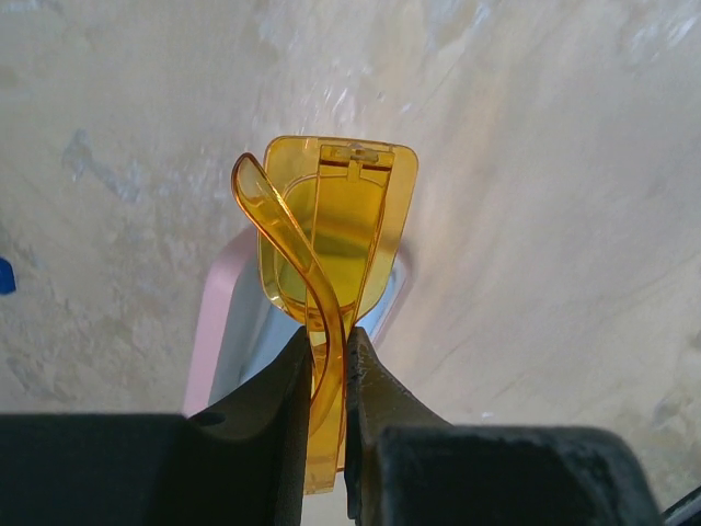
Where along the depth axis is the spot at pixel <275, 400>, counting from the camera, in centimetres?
8.4
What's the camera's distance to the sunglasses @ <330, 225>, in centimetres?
13.9
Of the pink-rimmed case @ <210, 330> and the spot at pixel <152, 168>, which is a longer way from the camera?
spot at pixel <152, 168>
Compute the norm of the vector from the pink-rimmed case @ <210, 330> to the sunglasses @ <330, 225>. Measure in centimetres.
9.6
